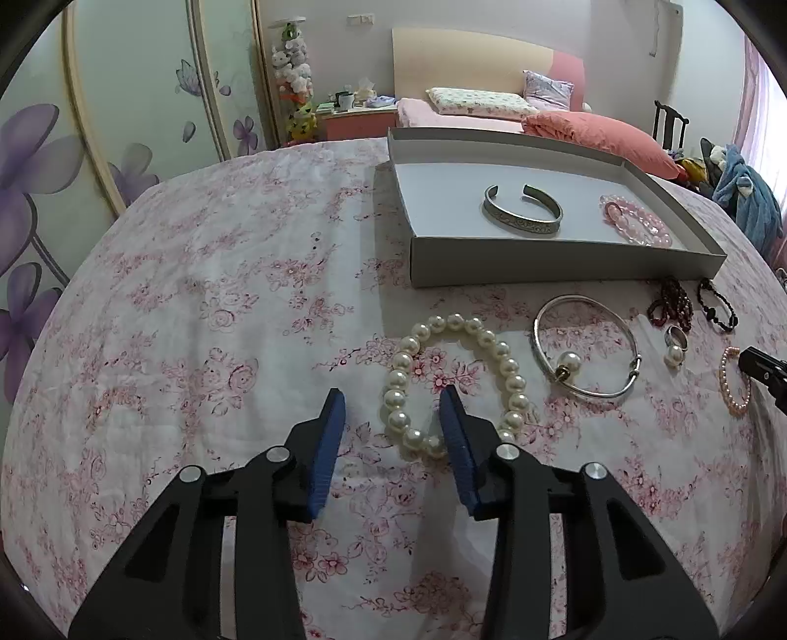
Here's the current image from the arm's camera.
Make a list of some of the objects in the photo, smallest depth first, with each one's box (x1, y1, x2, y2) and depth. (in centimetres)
white pearl bracelet: [384, 314, 530, 459]; 12.0 cm
silver bangle with pearl: [532, 294, 642, 399]; 12.6 cm
silver cuff bracelet: [484, 185, 563, 234]; 20.0 cm
white patterned pillow: [426, 87, 538, 121]; 140.7 cm
white patterned pillow: [524, 70, 574, 111]; 149.2 cm

